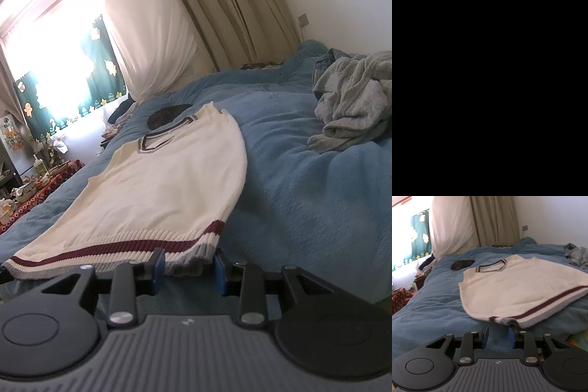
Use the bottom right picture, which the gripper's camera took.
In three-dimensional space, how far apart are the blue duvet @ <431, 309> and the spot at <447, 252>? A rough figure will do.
Roughly 168 cm.
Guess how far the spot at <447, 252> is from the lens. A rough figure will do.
Roughly 172 cm.
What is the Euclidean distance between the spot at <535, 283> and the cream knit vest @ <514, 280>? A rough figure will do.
Roughly 10 cm.
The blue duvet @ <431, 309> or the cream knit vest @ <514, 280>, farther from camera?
The cream knit vest.
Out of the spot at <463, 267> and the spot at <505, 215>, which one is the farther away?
The spot at <505, 215>.
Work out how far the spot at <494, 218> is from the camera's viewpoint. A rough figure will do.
Roughly 166 cm.
